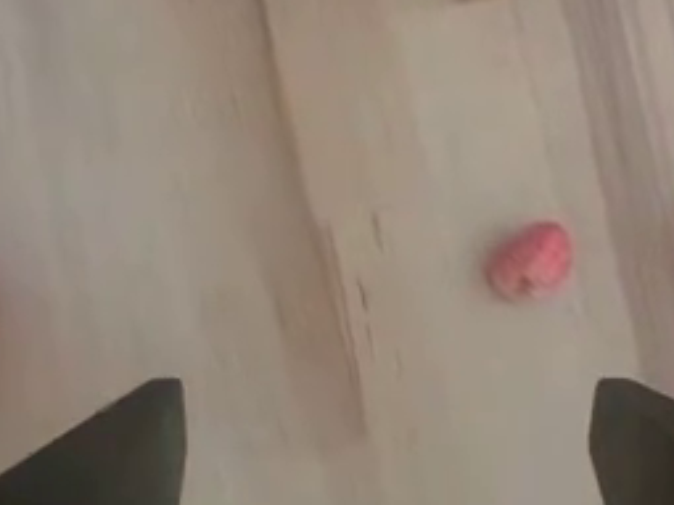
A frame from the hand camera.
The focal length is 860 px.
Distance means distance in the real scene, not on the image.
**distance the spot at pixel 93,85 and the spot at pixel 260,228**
68 millimetres.

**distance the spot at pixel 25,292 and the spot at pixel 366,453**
120 millimetres.

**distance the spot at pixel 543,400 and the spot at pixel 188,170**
148 millimetres.

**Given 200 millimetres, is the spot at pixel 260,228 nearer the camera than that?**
No.

